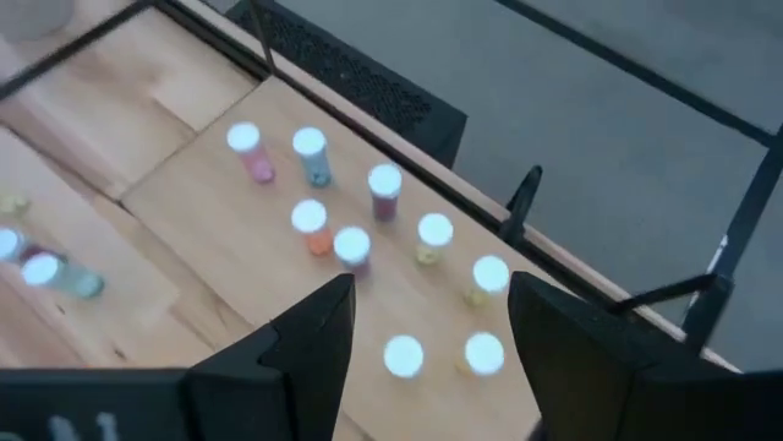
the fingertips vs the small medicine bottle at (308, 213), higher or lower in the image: lower
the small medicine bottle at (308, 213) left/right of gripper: left
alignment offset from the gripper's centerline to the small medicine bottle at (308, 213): left 0.08 metres, down 0.04 metres
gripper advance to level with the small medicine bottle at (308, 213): 0.19 metres
